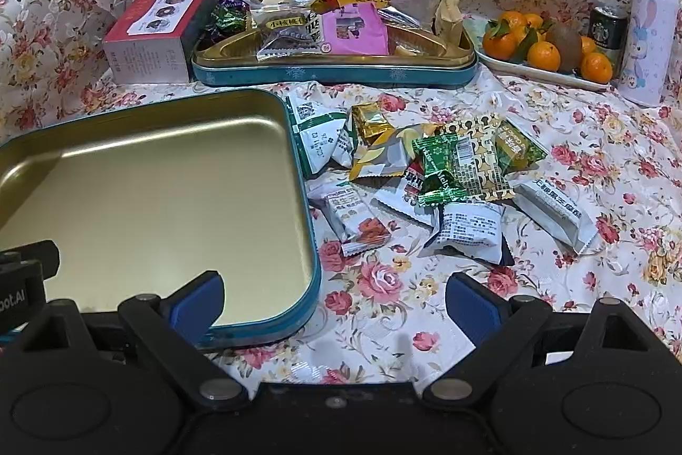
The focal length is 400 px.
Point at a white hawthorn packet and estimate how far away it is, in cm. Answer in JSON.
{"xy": [359, 230], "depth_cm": 25.5}
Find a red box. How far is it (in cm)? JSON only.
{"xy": [151, 41], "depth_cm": 36.4}
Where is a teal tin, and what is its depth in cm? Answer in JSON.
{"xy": [421, 58], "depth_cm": 38.4}
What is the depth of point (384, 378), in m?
0.201
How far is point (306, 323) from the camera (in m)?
0.224
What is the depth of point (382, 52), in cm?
38.5
